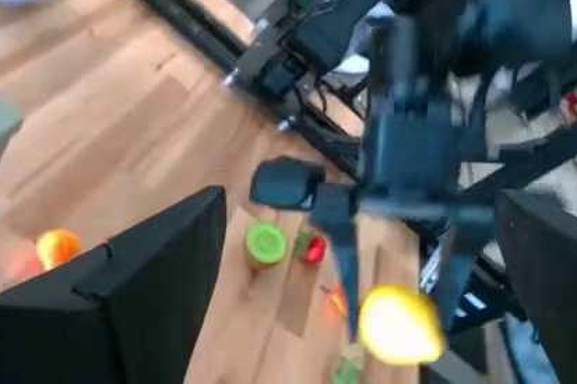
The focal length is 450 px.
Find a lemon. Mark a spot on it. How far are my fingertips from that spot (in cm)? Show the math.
Where the fingertips would meet: pixel (360, 215), depth ≈ 11.0 cm
Lemon: pixel (401, 333), depth ≈ 25.1 cm
Forward = object depth - fingertip depth = 25.1 - 11.0 = 14.1 cm
Right of the fingertips ≈ 3.6 cm
Down from the fingertips ≈ 9.0 cm
Straight-line distance = √(forward² + right² + down²) = √(14.1² + 3.6² + 9.0²) = 17.1 cm
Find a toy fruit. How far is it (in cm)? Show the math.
Location: (264, 239)
Opposite edges: (266, 224), (266, 267)
Size in pixels = 267 - 224 = 43 px
Physical size ≈ 4.8 cm
Distance from the camera = focal length × physical size / size in pixels = 450 × 4.8 / 43 = 50.2 cm
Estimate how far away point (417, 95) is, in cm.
28.2
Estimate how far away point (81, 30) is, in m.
0.533
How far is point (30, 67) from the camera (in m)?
0.454
